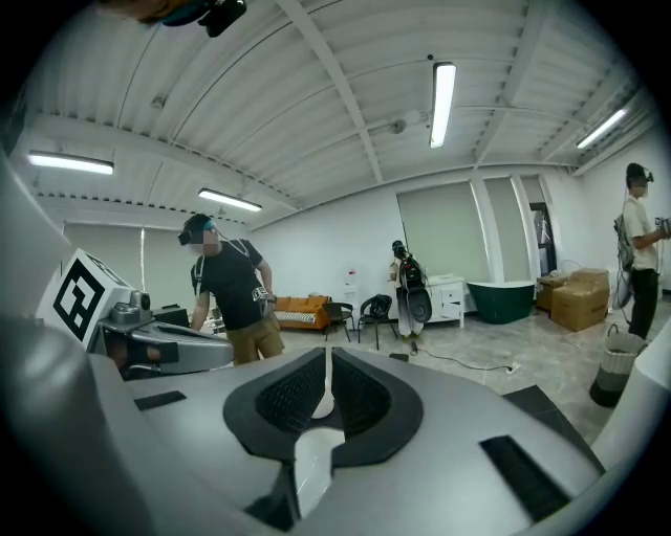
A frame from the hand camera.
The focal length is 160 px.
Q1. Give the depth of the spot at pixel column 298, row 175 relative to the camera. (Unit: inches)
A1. That's 98 in.

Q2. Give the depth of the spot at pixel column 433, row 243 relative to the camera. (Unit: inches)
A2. That's 106 in.

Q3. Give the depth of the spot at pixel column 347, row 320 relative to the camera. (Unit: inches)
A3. That's 116 in.

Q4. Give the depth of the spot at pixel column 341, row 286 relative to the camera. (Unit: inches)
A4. That's 128 in.

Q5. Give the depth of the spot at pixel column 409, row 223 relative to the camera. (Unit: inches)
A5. That's 112 in.

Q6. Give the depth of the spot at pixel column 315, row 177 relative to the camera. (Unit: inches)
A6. That's 104 in.

